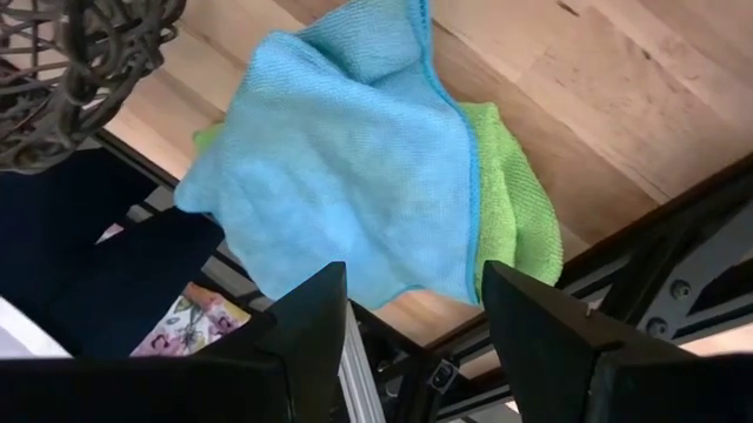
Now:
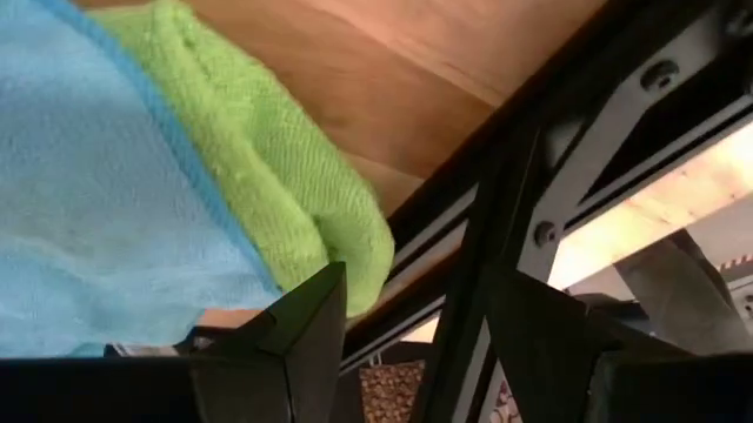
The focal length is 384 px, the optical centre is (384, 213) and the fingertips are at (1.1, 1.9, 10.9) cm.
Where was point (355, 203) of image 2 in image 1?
[548, 227]
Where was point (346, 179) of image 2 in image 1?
[547, 211]
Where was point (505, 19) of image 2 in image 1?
[676, 146]
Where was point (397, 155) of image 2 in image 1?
[577, 220]
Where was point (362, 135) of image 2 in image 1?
[559, 200]
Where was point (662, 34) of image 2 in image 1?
out of view
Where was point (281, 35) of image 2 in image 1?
[532, 129]
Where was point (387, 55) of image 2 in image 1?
[590, 153]
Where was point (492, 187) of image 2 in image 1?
[643, 256]
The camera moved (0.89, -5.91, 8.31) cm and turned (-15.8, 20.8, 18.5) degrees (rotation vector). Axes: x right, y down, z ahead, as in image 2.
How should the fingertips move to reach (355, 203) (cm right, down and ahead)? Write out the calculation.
Same point in image 1: (548, 227)
Lens distortion: small
Corrected for the turn = (548, 227) rotated by (15.8, -20.8, -18.5) degrees = (384, 94)
Shift in y = 94 - 203 = -109 px
Pixels from centre = 94 - 213 = -119 px
Depth = (focal length × move down - pixels from centre × move ahead) / shift = (384 × (-5.91) - (-119) × 8.31) / (-109) = (-2269.44 - (-988.89)) / (-109) = -1280.55 / (-109) = 11.7 cm
Right of the camera = (x - centre x) × depth / focal length = (355 - 384) × 11.7 / 384 = -0.9 cm
Down from the camera = (y - centre y) × depth / focal length = (203 - 213) × 11.7 / 384 = -0.3 cm
From the fingertips = (right, down, depth) - fingertips = (-0.9, -0.3, 11.7) - (1.1, 1.9, 10.9) = (-2.0, -2.2, 0.8) cm
Would the fingertips close on that exact spot? maybe
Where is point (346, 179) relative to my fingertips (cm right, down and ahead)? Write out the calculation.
Same point in image 1: (547, 211)
Lens distortion: small
Corrected for the turn = (547, 211) rotated by (15.8, -20.8, -18.5) degrees = (379, 78)
Shift in y = 78 - 179 = -101 px
Pixels from centre = 78 - 213 = -135 px
Depth = (focal length × move down - pixels from centre × move ahead) / shift = (384 × (-5.91) - (-135) × 8.31) / (-101) = (-2269.44 - (-1121.85)) / (-101) = -1147.59 / (-101) = 11.4 cm
Right of the camera = (x - centre x) × depth / focal length = (346 - 384) × 11.4 / 384 = -1.1 cm
Down from the camera = (y - centre y) × depth / focal length = (179 - 213) × 11.4 / 384 = -1.0 cm
From the fingertips = (right, down, depth) - fingertips = (-1.1, -1.0, 11.4) - (1.1, 1.9, 10.9) = (-2.2, -2.9, 0.5) cm
Would the fingertips close on that exact spot? no
